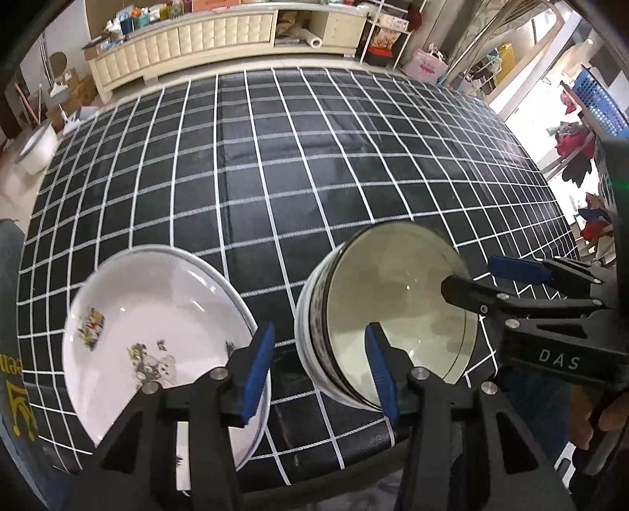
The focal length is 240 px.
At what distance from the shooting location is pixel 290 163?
0.833 ft

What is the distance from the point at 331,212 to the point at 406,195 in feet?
0.330

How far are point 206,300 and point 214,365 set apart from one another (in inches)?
1.90

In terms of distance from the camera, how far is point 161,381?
0.455ft

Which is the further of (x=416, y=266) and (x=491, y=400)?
(x=416, y=266)

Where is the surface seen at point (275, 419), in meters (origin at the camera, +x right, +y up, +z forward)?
(-0.035, -0.127, 0.165)

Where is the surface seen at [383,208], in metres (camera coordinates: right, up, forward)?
(0.072, 0.061, 0.254)

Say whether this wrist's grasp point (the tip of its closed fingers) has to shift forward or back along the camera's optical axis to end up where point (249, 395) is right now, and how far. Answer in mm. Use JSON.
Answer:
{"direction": "back", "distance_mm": 60}

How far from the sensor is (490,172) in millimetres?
341

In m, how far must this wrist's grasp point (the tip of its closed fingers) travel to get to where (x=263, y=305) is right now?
0.081

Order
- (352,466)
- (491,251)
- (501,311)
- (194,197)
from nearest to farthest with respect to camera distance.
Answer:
1. (501,311)
2. (352,466)
3. (194,197)
4. (491,251)

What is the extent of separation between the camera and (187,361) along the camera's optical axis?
0.149 metres

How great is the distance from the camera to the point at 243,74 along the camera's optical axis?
1.027ft

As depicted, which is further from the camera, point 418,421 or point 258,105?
point 258,105

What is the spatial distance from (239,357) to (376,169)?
26.1 centimetres

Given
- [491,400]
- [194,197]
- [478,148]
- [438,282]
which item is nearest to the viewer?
[491,400]

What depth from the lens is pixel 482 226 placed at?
28.2 cm

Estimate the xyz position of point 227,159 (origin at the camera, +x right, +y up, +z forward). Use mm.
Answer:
(-103, 118, 242)

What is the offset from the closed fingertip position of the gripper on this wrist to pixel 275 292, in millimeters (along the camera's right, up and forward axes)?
(-36, 10, 72)

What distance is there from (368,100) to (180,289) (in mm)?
393

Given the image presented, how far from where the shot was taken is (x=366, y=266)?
5.14 inches

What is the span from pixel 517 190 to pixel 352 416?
49.9cm

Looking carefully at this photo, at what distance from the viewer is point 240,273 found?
0.202 metres

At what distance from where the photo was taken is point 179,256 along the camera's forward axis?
0.150 m

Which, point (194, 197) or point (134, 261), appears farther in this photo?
point (194, 197)

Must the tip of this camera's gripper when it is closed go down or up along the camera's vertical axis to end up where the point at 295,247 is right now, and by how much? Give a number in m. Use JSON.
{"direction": "up", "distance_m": 0.049}

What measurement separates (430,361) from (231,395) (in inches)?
4.50
